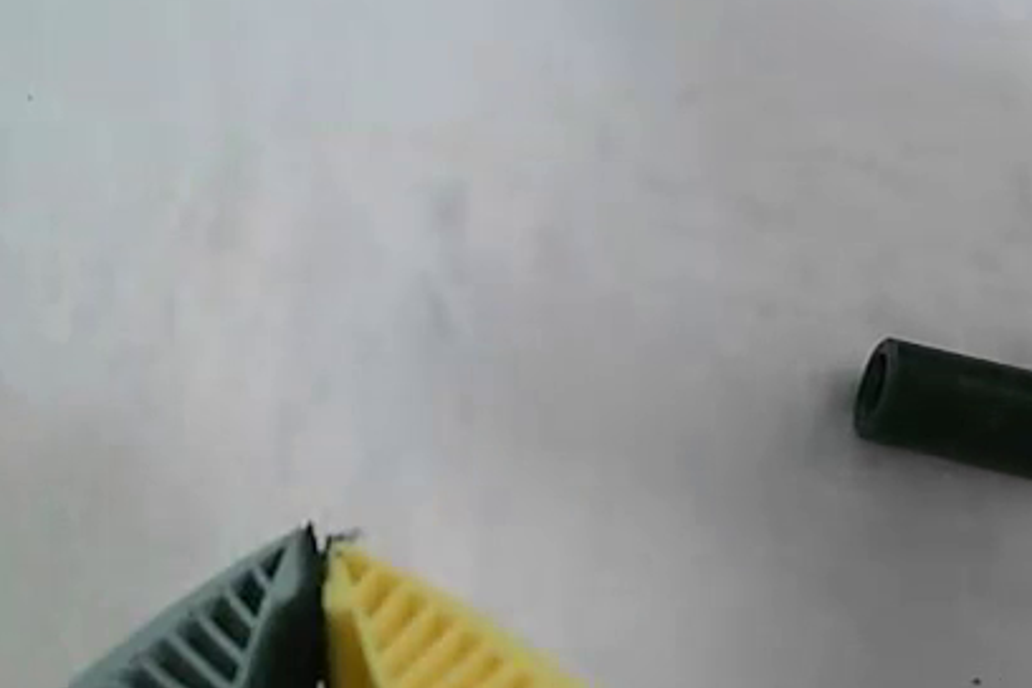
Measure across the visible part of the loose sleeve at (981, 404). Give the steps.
Physical size ≈ 1.7 cm
Edge pixels: (968, 463), (991, 362)
Size in the image = √((991 - 968)² + (463 - 362)²) = 104 px
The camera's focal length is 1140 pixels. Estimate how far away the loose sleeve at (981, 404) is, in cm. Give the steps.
Depth = focal length · physical size / size in the image = 1140 · 1.7 / 104 = 18.6 cm
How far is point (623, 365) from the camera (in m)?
0.20
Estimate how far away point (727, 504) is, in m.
0.19
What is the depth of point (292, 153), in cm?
22.9
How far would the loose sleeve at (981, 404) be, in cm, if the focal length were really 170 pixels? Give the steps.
Depth = focal length · physical size / size in the image = 170 · 1.7 / 104 = 2.8 cm
